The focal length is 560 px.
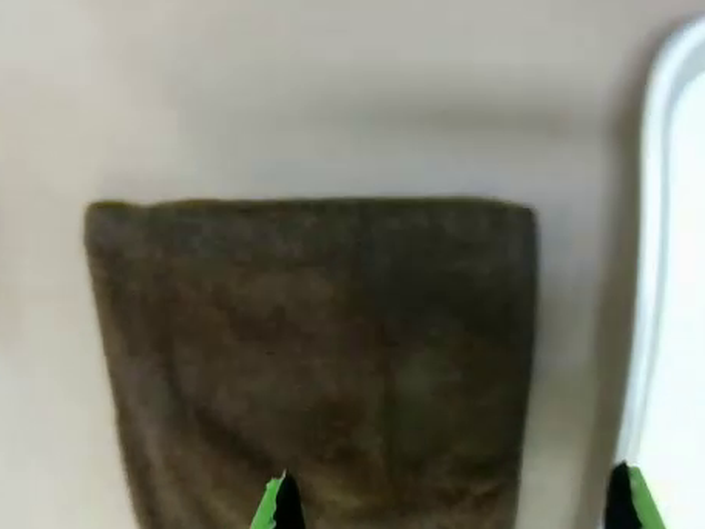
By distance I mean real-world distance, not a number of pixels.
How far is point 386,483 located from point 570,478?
0.069 metres

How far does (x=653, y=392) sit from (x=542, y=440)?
0.044 metres

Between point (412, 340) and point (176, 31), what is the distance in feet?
0.463

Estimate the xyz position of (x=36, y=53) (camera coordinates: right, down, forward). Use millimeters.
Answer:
(-132, -93, 203)

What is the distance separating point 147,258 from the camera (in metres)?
0.198

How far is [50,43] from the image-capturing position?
201 mm

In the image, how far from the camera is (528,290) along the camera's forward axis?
0.178 m

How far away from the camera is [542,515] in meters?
0.192

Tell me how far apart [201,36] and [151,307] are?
0.102m

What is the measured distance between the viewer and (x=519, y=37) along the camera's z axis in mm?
172

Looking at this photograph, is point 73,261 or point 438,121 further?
point 73,261

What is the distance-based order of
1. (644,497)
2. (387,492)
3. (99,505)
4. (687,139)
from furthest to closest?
(99,505) > (387,492) > (687,139) > (644,497)

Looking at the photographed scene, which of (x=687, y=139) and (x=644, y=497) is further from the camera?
(x=687, y=139)

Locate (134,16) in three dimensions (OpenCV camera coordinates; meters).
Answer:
(-0.083, -0.098, 0.193)

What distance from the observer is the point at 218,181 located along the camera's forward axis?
0.196m

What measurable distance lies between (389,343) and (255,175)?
0.074m

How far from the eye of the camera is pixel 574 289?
0.587ft

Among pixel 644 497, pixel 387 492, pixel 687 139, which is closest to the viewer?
pixel 644 497

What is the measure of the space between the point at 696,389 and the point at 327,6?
18.7cm

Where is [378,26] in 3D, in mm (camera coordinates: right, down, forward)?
(9, -80, 179)

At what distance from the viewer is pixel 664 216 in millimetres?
165

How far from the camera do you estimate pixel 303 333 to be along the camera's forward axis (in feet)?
0.629

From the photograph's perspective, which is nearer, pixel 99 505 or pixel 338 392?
pixel 338 392
